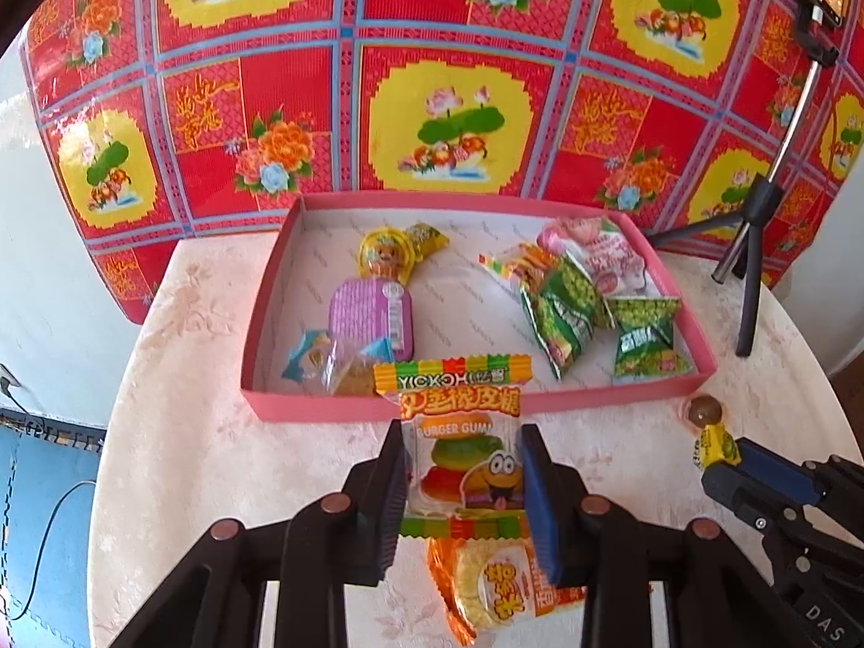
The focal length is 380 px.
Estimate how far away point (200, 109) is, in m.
0.18
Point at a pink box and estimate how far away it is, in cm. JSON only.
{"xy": [464, 314], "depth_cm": 24.1}
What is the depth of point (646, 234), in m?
0.33
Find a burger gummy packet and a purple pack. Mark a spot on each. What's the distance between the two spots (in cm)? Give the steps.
Burger gummy packet: at (461, 408), depth ≈ 10.9 cm
Purple pack: at (369, 308), depth ≈ 20.7 cm
Gap in the image plane ≈ 6.3 cm
Depth gap = 20.7 - 10.9 = 9.8 cm
Total distance = √(gap in the image plane² + depth gap²) = √(6.3² + 9.8²) = 11.7 cm
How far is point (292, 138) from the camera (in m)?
0.22
